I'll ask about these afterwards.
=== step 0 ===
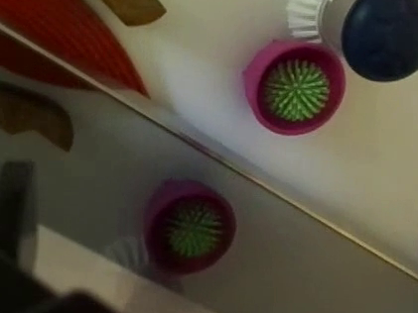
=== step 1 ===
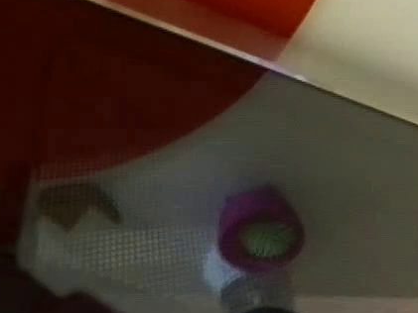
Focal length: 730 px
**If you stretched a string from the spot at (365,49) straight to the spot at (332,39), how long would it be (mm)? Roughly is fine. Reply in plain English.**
That's roughly 22 mm.

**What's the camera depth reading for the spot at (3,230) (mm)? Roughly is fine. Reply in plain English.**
Estimated at 123 mm.

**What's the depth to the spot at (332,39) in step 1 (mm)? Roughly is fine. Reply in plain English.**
Depth: 457 mm.

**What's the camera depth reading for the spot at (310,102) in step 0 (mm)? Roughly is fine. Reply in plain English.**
That's 466 mm.

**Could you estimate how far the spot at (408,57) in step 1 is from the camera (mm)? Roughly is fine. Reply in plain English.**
Its depth is about 470 mm.

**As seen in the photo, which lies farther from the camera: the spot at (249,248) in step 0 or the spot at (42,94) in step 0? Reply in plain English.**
I think the spot at (249,248) in step 0.

